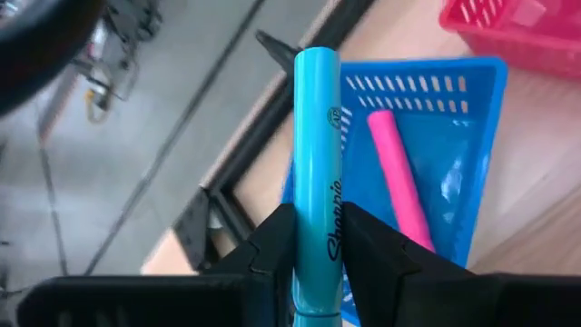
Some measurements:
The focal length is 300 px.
> Shift the hand to face the light-blue marker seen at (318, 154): how much over and up or down?
Left 0.2 centimeters, then up 2.6 centimeters.
